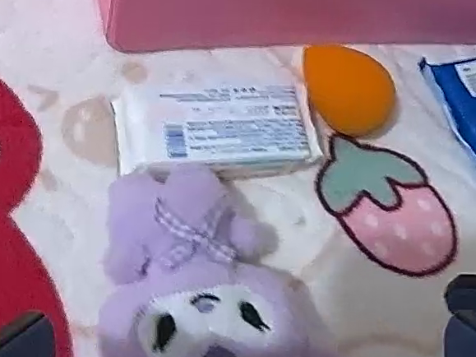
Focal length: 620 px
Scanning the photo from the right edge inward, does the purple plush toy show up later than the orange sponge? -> Yes.
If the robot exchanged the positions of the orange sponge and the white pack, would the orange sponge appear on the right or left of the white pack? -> Left.
